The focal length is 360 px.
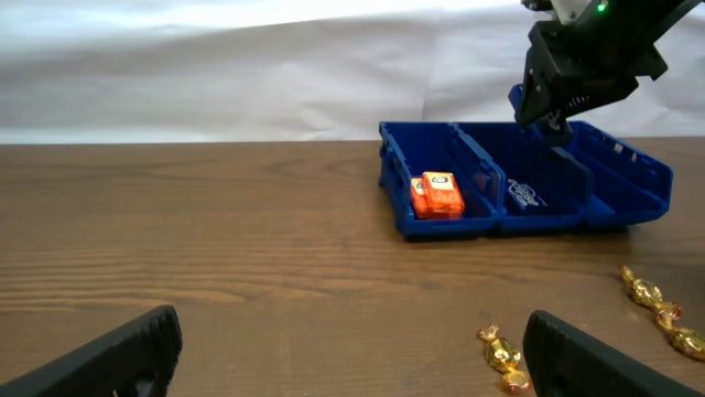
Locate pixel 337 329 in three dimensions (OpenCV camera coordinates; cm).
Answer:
(-0.6, 10.6, 29.3)

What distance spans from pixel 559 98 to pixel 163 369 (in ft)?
1.152

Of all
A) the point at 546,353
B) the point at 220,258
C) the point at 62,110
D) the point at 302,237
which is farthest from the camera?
the point at 62,110

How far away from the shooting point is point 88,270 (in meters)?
0.338

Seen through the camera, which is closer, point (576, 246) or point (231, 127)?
point (576, 246)

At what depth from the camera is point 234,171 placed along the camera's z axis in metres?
0.513

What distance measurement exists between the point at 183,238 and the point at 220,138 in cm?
25.4

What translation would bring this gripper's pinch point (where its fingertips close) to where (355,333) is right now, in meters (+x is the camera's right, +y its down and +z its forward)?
(0.008, 0.073, 0.193)

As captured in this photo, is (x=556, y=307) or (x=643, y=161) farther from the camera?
(x=643, y=161)

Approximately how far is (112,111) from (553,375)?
65.3cm

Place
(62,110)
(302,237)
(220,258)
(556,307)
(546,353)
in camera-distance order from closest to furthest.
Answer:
(546,353)
(556,307)
(220,258)
(302,237)
(62,110)

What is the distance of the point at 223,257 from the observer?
36.1cm

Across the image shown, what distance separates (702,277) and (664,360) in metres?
0.146

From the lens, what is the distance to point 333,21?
50.9 cm

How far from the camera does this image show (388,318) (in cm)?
30.4

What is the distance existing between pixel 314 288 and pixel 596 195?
387mm

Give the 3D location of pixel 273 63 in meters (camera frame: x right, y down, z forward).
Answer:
(-0.106, -0.204, 0.533)

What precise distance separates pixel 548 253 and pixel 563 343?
35.2 centimetres

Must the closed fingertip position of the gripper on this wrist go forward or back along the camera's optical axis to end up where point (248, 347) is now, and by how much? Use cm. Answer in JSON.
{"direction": "forward", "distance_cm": 17.8}

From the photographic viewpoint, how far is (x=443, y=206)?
38.2 cm

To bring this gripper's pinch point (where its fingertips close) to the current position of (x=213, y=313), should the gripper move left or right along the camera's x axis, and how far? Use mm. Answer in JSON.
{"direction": "left", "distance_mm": 112}

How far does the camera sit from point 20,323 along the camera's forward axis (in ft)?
0.939

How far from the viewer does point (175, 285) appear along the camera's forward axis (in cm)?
32.7

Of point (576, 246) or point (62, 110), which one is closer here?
point (576, 246)

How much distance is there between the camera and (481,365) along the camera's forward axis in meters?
0.268

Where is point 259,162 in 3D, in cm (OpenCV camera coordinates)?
(-12.9, -5.6, 54.0)

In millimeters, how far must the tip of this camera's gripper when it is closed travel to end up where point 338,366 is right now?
190
